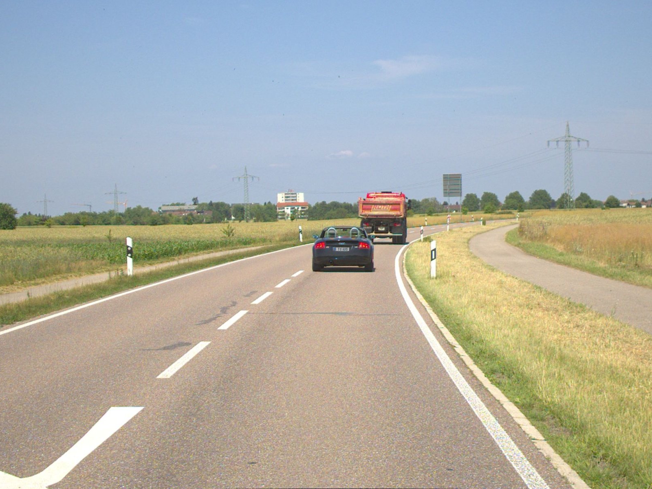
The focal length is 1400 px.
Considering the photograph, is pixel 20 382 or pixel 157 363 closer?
pixel 20 382

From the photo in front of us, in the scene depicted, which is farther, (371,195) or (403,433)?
(371,195)

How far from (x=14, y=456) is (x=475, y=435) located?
323 centimetres

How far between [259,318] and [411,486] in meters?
13.0

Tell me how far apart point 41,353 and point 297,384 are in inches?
154

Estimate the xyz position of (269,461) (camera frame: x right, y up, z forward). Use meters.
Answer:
(-0.35, -1.35, 8.75)

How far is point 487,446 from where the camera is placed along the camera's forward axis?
9.53m

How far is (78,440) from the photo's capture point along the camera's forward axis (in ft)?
31.4

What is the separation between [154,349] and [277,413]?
5.54m

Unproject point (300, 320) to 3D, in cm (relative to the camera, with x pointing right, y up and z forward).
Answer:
(-38, -112, 2060)

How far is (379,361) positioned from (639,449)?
615 centimetres

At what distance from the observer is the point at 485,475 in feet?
27.4

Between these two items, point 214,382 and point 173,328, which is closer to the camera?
point 214,382

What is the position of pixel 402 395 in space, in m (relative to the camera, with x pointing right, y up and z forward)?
(0.66, -1.30, 12.04)

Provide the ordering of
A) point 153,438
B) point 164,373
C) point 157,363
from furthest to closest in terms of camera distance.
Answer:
point 157,363
point 164,373
point 153,438

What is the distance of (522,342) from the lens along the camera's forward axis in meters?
16.0

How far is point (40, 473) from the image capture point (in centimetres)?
828

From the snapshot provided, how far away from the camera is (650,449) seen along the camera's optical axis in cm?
890

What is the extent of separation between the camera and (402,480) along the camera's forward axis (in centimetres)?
823

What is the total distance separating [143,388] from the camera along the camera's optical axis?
489 inches

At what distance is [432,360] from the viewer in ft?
49.0

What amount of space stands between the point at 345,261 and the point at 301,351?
2334 centimetres

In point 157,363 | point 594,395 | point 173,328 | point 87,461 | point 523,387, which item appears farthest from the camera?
point 173,328
